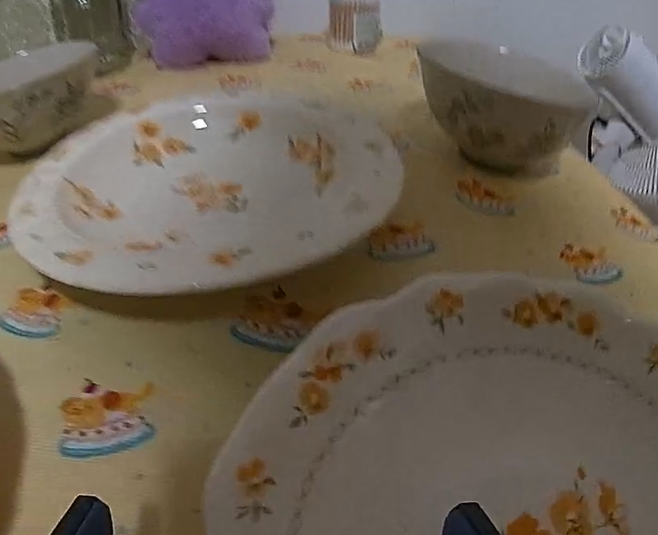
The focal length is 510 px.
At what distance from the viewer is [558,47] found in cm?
67.3

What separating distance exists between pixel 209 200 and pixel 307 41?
0.374 metres

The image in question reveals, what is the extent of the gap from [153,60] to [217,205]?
0.341 metres

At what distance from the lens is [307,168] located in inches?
11.42

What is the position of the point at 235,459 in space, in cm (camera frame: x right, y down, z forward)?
(-2.4, 5.0, 12.5)

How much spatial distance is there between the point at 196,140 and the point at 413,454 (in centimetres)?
24.3

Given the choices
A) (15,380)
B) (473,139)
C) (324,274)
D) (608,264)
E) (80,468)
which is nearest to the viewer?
(80,468)

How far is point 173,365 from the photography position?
191mm

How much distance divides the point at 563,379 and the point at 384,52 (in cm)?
46.4

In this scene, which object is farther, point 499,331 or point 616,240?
point 616,240

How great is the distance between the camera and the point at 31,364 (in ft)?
0.612

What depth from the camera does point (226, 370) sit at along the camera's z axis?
19.1 centimetres

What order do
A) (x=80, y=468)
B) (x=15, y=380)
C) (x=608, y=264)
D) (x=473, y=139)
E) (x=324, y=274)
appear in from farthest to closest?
(x=473, y=139)
(x=608, y=264)
(x=324, y=274)
(x=15, y=380)
(x=80, y=468)

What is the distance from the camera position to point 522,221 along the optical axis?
0.947ft

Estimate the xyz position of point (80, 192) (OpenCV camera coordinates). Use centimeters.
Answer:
(-13.6, -4.7, 25.8)

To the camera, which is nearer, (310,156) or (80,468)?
(80,468)

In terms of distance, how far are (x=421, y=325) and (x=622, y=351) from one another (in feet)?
0.286

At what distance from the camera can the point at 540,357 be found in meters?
0.182

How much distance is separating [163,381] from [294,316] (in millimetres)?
62

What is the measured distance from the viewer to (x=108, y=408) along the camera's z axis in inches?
6.81

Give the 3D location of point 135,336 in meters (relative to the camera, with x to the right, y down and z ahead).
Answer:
(-0.082, 0.028, 0.202)

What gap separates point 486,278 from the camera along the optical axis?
190 millimetres

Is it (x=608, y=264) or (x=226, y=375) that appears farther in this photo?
(x=608, y=264)
